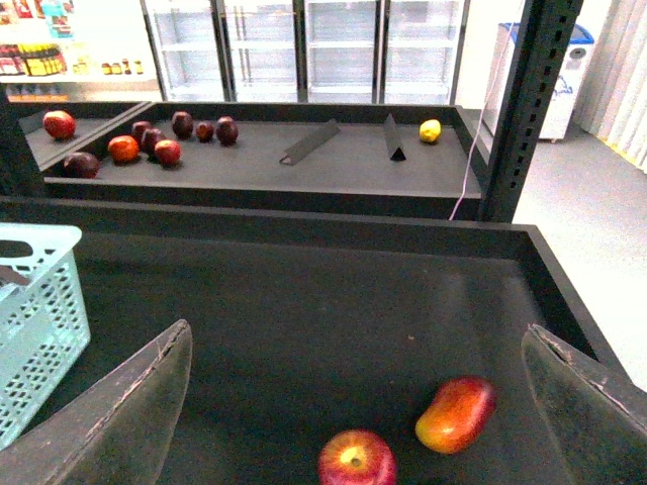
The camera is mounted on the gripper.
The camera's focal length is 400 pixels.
Which way is the apple located at (356, 460) from the fingertips, left or right, and how far, in m?
=> right: 0.025
Which way is the elongated fruit located at (455, 414) from the fingertips, left or right, and how far, in m?
=> right: 0.141
how far is the apple located at (356, 460) off the gripper line vertically in the hand cam
(in m)
=> down: 0.321
My camera shows the elongated fruit located at (455, 414); should I move up or down in this frame to point straight at it?
=> down
